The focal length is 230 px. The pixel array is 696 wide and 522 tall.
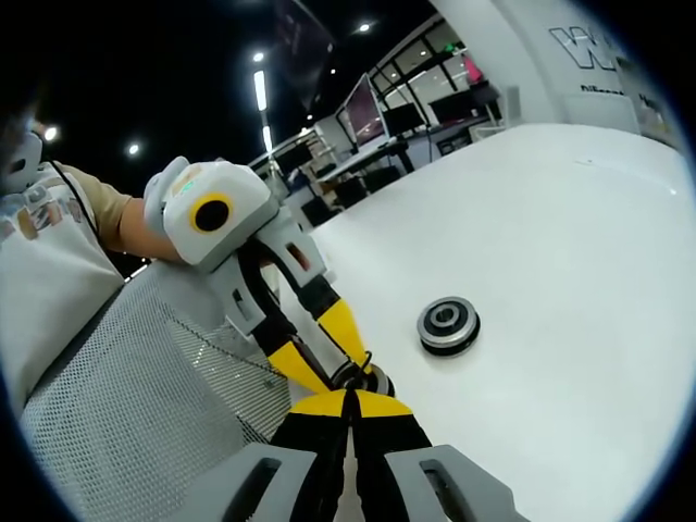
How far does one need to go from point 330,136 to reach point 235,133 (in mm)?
1746

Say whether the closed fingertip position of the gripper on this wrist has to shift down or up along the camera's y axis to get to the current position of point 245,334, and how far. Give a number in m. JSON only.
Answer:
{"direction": "up", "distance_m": 0.023}

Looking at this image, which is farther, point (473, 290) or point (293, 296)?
point (293, 296)

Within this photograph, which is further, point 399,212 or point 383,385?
point 399,212

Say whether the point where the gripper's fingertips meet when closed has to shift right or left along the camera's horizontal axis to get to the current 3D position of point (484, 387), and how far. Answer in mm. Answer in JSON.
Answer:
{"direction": "right", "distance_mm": 74}

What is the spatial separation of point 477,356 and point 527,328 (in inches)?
1.58

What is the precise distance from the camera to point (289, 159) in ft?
9.534

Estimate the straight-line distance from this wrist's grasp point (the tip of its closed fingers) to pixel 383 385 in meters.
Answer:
0.016

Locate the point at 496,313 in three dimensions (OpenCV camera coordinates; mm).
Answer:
(105, 27, 140)

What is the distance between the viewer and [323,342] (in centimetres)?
21.5

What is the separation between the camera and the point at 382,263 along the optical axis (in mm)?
276

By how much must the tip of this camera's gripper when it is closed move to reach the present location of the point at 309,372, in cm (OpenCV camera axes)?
(-2.9, -0.4, 0.2)

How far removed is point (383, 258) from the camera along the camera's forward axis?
0.287 m

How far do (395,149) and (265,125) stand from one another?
11.597 ft

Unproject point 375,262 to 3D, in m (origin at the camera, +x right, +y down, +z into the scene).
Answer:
(0.032, -0.017, 0.288)

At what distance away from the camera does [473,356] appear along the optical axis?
4.99 inches

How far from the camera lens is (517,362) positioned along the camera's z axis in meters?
0.105

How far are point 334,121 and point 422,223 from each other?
4.477 meters

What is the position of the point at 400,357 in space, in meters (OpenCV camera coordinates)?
(0.037, 0.059, 0.158)

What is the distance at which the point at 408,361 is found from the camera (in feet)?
0.496

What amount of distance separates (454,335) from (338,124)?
4649mm

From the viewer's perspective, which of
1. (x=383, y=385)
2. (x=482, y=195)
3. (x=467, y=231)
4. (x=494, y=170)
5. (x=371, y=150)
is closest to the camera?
(x=383, y=385)

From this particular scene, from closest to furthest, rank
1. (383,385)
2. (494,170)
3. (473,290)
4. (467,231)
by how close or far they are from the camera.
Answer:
(383,385) < (473,290) < (467,231) < (494,170)

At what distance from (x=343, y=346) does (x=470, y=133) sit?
2.141m

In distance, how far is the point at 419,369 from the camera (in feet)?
0.464

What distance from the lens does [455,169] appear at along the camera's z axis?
1.496ft

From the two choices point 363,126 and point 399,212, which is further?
point 363,126
